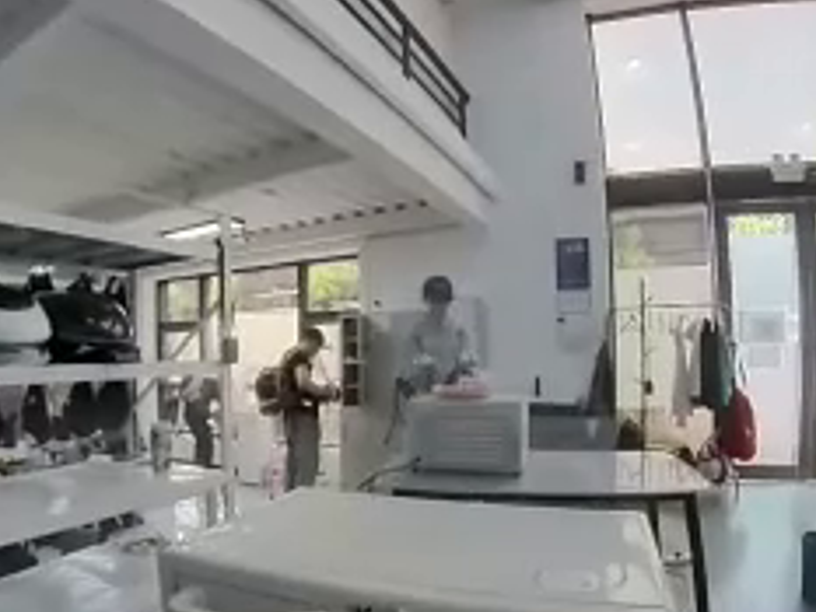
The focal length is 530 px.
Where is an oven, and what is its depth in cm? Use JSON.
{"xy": [467, 435], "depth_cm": 191.4}
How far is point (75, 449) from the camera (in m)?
2.050
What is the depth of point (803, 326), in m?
3.715
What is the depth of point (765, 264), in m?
3.860
